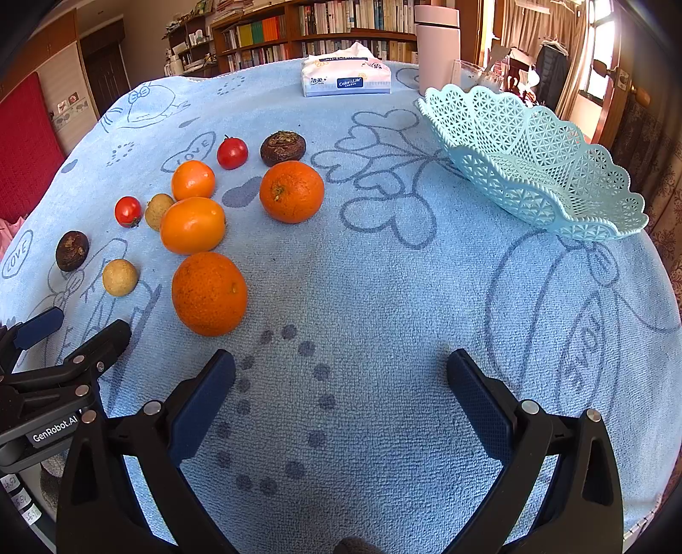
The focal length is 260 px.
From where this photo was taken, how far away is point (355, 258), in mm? 142 mm
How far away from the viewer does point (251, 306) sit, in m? 0.129 m
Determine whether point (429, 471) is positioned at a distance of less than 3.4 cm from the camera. No
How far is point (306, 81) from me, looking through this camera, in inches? 11.2 in
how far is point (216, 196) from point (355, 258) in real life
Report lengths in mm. 125 mm
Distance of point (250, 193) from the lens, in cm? 18.2 cm
